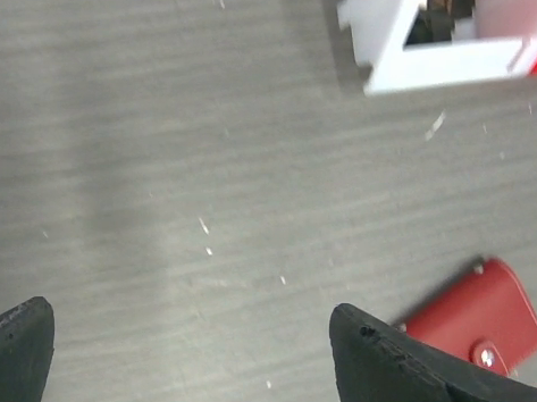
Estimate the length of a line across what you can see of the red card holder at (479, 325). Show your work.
Physical size ≈ 7.5 cm
Edges: (449, 288), (511, 369)
Apparent size = √((511 − 449)² + (369 − 288)²) = 102 px
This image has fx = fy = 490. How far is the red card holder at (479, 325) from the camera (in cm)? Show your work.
Depth = focal length × physical size / apparent size = 490 × 7.5 / 102 = 36.0 cm
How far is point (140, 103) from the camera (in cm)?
31.1
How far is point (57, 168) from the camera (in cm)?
30.3
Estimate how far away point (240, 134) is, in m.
0.325
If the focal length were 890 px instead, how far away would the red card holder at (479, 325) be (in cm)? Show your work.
Depth = focal length × physical size / apparent size = 890 × 7.5 / 102 = 65.4 cm
